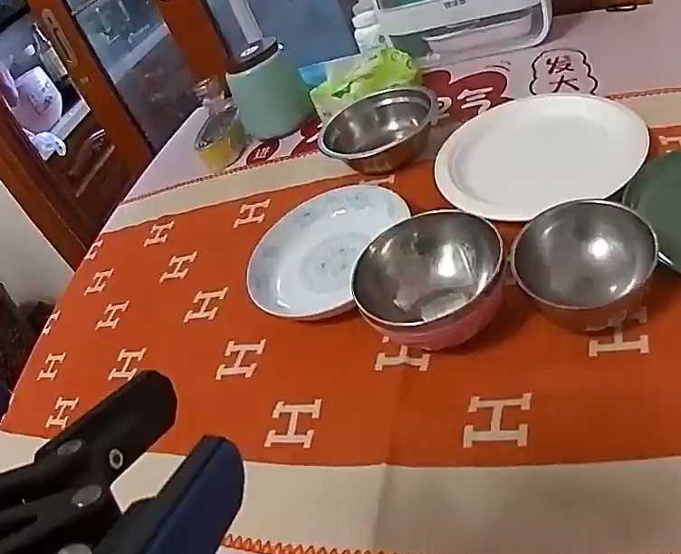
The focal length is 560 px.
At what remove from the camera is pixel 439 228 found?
1.500ft

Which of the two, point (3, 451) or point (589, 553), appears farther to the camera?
point (3, 451)

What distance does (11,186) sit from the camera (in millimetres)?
1437

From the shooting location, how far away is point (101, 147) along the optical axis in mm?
1789

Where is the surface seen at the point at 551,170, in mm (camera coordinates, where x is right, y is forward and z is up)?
(215, 533, 112)

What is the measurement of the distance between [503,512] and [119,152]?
1.297 metres

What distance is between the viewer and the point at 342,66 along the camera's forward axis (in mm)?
737

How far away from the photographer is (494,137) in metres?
0.612

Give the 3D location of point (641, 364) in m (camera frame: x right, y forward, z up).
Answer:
(0.214, 0.352, -0.064)

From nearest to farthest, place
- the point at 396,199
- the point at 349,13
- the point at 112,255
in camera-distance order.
the point at 396,199 < the point at 112,255 < the point at 349,13

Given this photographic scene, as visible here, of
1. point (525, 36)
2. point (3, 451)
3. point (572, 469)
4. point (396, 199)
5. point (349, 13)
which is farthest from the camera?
point (349, 13)

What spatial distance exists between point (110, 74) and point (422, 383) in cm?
113.0

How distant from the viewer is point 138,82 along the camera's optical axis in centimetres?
123.2

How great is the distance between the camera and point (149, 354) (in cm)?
60.6

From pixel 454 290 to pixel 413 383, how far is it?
8.1cm

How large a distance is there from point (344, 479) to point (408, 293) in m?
0.157

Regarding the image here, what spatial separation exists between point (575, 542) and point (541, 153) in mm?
409

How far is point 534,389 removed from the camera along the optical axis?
37.9cm

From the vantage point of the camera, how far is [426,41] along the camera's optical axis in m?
0.779

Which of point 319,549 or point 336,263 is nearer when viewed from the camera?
point 319,549

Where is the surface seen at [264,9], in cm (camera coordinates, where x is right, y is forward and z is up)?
(-16.3, 95.4, 49.5)

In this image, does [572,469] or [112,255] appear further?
[112,255]

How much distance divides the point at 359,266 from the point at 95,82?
1.062m
